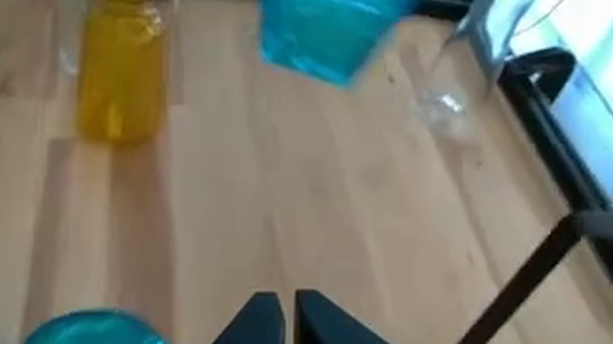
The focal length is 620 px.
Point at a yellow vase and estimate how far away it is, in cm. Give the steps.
Location: (123, 61)
Endpoints: (82, 60), (163, 60)
Size in pixels = 163 − 82 = 81 px
Real size ≈ 5.4 cm
Distance = focal length × real size ÷ size in pixels = 620 × 5.4 ÷ 81 = 41.3 cm
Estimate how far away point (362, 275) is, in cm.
41.0
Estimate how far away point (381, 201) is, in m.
0.459
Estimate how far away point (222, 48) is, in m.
0.551
